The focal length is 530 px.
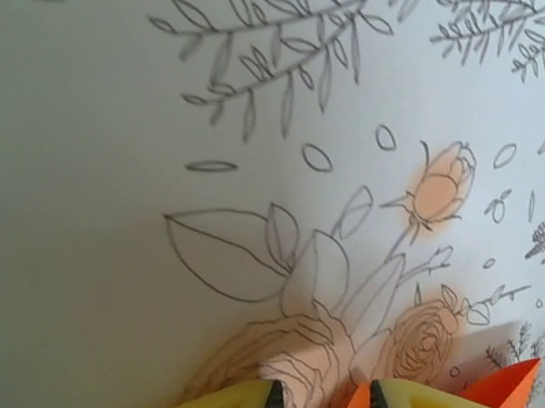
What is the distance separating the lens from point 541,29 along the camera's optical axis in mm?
112

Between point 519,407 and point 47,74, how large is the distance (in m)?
0.132

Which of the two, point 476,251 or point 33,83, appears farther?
point 476,251

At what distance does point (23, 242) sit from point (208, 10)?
0.037 meters

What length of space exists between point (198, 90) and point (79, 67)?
1.5cm

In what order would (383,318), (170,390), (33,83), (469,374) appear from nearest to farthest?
(33,83) < (170,390) < (383,318) < (469,374)

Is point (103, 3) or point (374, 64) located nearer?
point (103, 3)

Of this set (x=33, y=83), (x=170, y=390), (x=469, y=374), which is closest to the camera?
(x=33, y=83)

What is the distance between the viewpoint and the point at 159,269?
78mm

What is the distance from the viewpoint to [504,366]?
14.8 cm

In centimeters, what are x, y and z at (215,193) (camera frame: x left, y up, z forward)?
(0.8, 0.2, 8.0)

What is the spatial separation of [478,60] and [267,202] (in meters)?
0.054

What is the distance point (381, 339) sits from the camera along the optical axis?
0.369 feet

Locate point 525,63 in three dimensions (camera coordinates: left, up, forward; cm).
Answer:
(-5.5, 3.1, 11.2)

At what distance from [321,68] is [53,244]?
4.6 cm

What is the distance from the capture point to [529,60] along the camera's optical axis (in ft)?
0.370

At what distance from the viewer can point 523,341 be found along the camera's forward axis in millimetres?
152

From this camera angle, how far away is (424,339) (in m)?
0.121

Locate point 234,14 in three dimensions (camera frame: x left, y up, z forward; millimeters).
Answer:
(5, 26, 73)

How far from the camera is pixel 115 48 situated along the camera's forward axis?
66 millimetres

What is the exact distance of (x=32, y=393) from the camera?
7.3cm

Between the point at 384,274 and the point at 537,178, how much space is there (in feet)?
0.176
